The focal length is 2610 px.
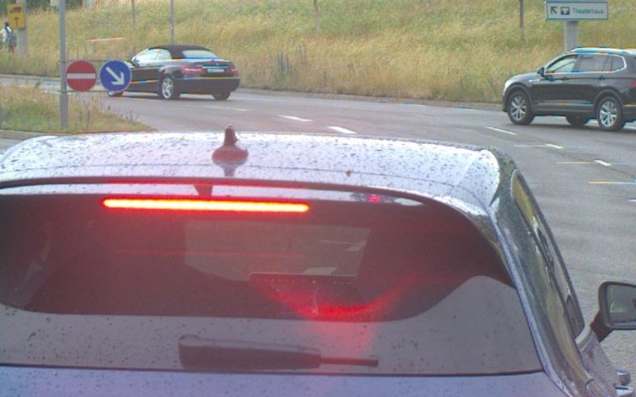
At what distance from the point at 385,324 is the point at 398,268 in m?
0.15

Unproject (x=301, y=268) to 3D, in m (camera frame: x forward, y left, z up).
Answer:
(4.93, 0.03, -0.13)

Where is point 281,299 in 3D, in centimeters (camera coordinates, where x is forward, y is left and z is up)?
(487, 7, -19)

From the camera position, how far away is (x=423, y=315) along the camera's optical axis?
4844mm

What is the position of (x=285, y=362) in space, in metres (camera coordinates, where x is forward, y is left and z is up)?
(4.85, 0.06, -0.30)

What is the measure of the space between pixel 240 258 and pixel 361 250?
230mm

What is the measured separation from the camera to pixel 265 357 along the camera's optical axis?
4841 mm

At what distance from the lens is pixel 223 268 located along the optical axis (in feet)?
16.1

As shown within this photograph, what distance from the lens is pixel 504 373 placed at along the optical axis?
15.3ft

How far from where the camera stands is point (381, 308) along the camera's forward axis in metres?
4.87

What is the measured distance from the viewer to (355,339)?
5114 millimetres

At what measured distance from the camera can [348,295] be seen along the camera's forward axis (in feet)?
16.0

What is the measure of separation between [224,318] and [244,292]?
0.15m

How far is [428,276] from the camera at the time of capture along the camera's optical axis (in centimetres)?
494

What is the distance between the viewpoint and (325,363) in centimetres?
485
